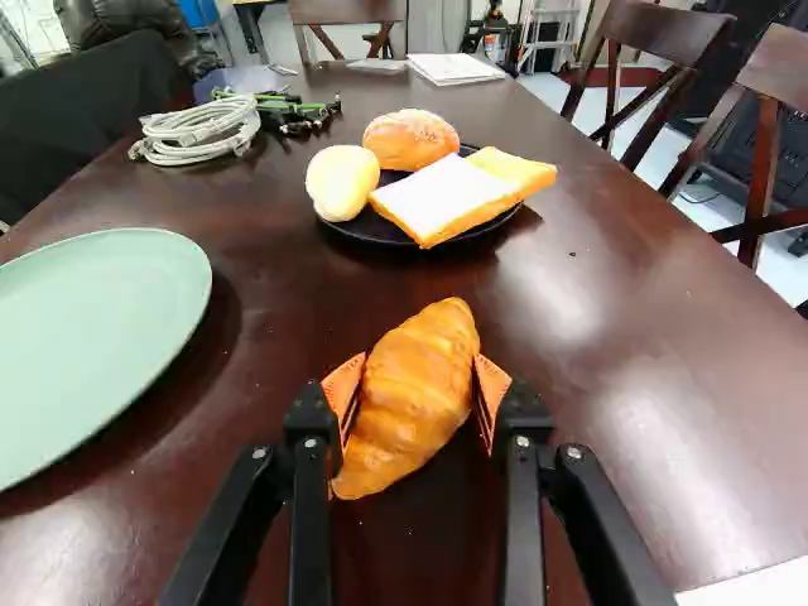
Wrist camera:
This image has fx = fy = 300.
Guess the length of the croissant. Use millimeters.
Maybe 110 mm.

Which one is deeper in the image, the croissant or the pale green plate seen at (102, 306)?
Farther: the pale green plate

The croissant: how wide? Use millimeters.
About 58 mm across.

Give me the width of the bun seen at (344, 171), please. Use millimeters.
I'd estimate 73 mm.

